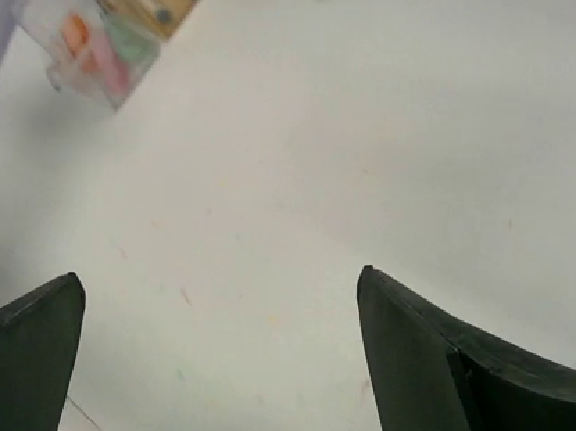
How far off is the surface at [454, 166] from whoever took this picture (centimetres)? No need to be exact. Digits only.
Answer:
31
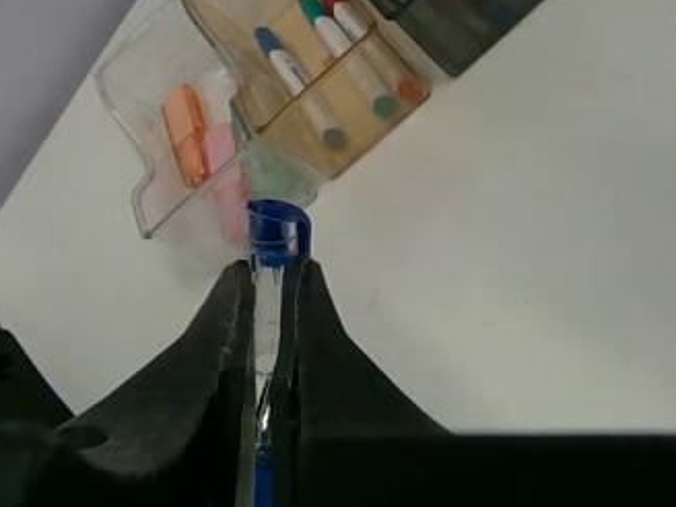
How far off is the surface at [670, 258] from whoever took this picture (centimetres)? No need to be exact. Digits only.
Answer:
32
